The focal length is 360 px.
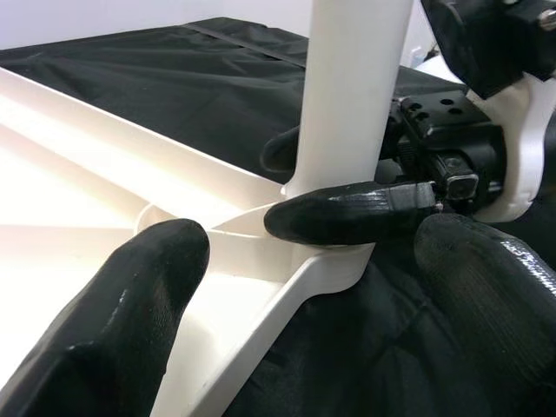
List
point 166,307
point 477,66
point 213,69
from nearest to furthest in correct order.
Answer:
1. point 166,307
2. point 477,66
3. point 213,69

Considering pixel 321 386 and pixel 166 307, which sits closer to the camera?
pixel 166 307

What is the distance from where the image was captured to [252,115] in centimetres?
31.1

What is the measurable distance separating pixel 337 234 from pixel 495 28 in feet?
0.279

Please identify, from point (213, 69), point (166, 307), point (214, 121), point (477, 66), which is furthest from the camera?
point (213, 69)

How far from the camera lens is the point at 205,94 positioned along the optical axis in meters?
0.345

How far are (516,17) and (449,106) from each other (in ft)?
0.153

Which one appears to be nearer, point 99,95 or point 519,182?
point 519,182

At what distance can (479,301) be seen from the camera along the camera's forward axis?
70 mm

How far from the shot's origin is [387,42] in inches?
4.21

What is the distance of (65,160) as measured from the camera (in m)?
0.218

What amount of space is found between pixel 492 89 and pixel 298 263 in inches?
3.87

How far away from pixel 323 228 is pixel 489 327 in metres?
0.069

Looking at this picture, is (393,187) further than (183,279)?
Yes

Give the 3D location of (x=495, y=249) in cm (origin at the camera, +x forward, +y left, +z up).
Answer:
(7.1, -4.3, -0.8)

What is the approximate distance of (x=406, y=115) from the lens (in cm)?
16.0

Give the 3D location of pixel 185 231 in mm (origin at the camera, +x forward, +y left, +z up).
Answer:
(90, 24, -6)

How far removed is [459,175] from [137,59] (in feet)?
1.288

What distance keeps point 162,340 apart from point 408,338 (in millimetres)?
119

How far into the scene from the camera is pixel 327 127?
0.401ft

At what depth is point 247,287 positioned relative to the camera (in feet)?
0.526

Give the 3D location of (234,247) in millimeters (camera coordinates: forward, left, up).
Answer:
(161, 21, -18)

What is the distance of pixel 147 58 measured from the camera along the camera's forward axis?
413 millimetres
